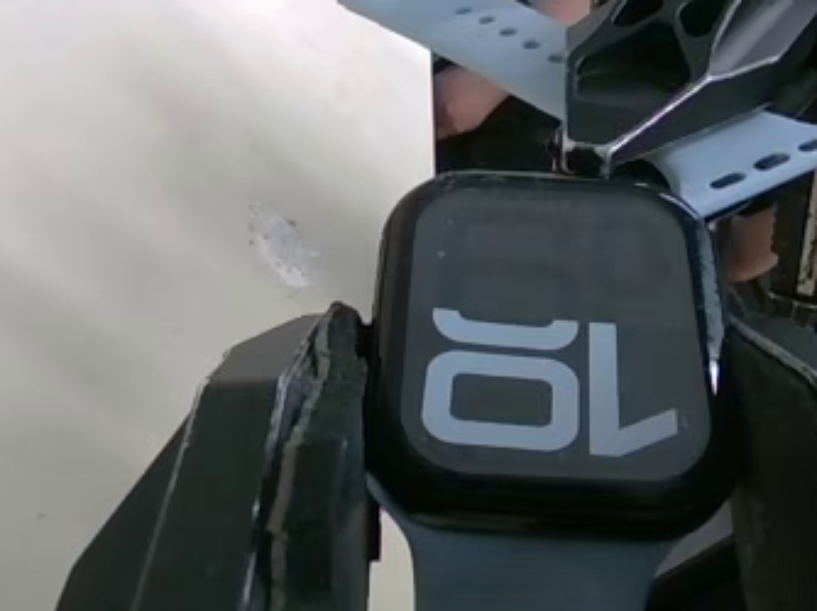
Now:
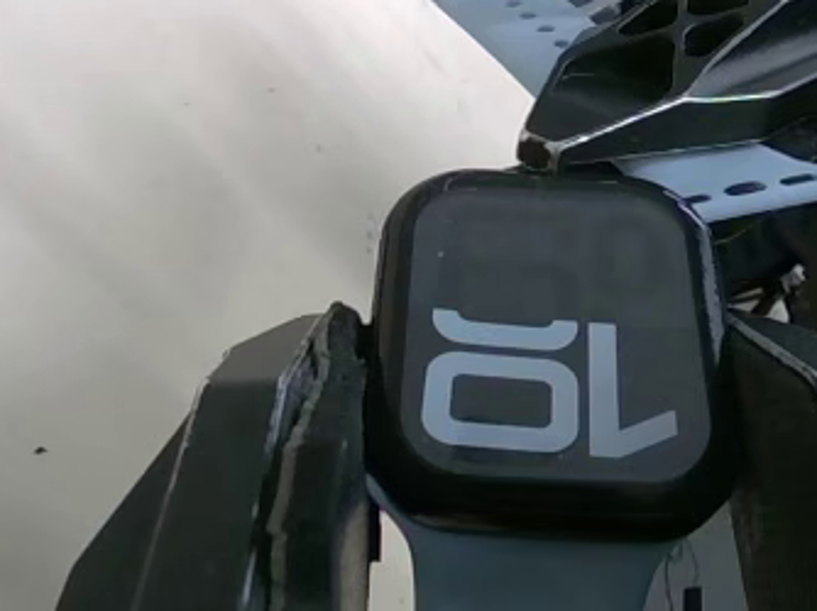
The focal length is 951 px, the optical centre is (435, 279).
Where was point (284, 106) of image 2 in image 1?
[149, 100]
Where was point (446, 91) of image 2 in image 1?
[324, 72]
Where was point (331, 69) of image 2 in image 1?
[197, 59]
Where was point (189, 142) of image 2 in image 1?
[45, 147]
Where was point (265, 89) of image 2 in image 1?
[126, 84]
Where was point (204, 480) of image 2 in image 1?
on the gripper
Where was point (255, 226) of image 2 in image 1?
[128, 227]
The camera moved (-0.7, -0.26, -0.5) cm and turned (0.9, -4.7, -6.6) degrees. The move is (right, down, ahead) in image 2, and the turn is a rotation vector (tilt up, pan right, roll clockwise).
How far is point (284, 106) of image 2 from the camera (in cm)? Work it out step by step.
In image 1: (149, 100)
Lens distortion: small
Corrected for the turn = (149, 100) rotated by (-0.9, 4.7, 6.6) degrees = (254, 92)
Parallax in x = 254 − 284 = -30 px
Pixels from centre = 254 − 435 = -181 px
Depth = (focal length × move right − pixels from centre × move ahead) ÷ parallax = (951 × (-0.7) − (-181) × (-0.5)) ÷ (-30) = (-665.7 − 90.5) ÷ (-30) = -756.2 ÷ (-30) = 25.2 cm
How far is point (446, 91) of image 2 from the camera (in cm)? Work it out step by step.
In image 1: (324, 72)
Lens distortion: small
Corrected for the turn = (324, 72) rotated by (-0.9, 4.7, 6.6) degrees = (426, 82)
Parallax in x = 426 − 446 = -20 px
Pixels from centre = 426 − 435 = -9 px
Depth = (focal length × move right − pixels from centre × move ahead) ÷ parallax = (951 × (-0.7) − (-9) × (-0.5)) ÷ (-20) = (-665.7 − 4.5) ÷ (-20) = -670.2 ÷ (-20) = 33.5 cm
